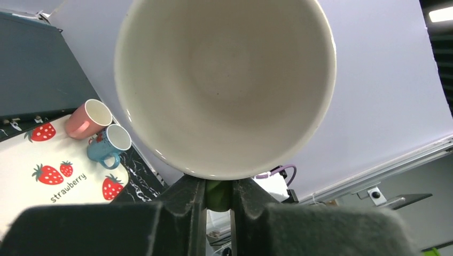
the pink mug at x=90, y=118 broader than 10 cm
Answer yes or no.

no

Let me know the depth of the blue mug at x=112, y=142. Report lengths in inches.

24.4 in

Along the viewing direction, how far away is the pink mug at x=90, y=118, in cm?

57.2 cm

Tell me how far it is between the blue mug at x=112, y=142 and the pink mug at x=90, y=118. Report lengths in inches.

3.4 in

